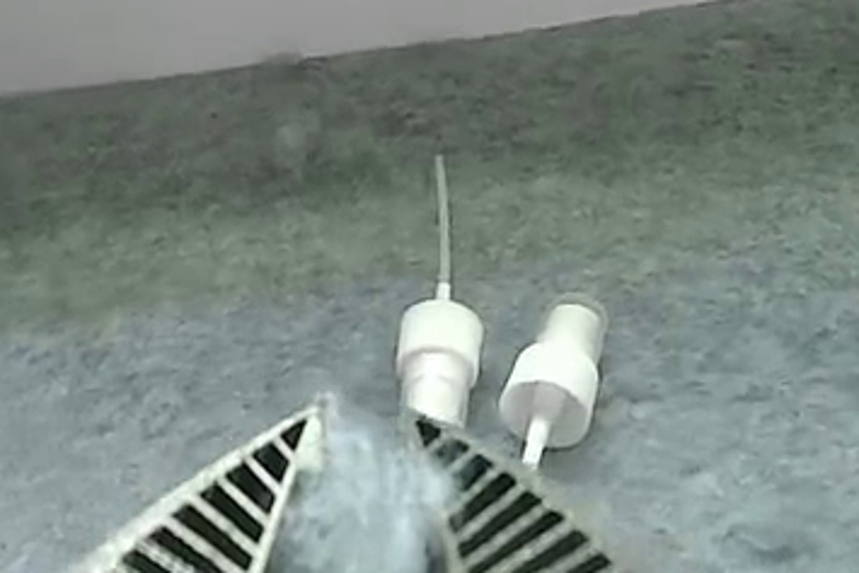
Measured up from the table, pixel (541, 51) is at zero centimetres.
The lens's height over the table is twenty-one centimetres.
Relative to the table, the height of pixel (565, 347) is two centimetres.
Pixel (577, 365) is two centimetres above the table.
